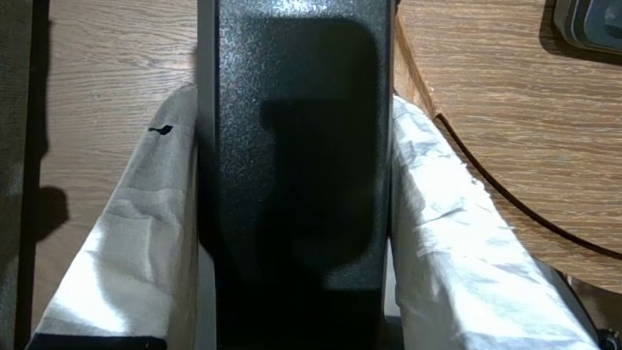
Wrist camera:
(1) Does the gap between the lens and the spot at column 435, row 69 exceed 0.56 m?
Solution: no
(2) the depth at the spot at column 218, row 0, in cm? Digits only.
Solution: 8.8
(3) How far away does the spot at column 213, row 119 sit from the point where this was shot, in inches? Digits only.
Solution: 3.5
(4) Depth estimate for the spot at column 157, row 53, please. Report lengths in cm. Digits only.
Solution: 82.2
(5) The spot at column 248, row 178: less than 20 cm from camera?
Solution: yes
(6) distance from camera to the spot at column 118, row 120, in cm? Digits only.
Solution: 82.2
